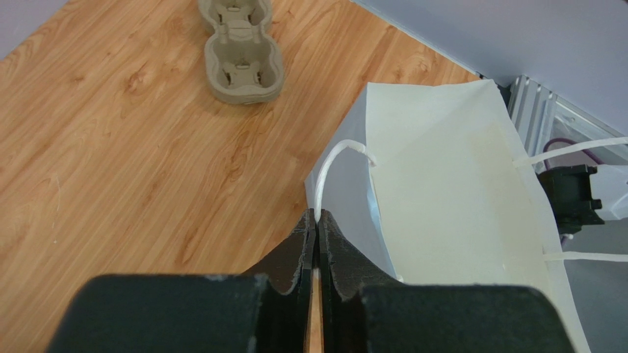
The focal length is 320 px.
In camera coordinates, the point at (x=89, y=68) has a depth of 45 cm.
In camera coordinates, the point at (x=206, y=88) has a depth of 49 cm.
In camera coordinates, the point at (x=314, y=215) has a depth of 13 cm.
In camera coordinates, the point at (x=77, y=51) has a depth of 45 cm.
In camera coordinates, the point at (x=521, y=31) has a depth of 59 cm.
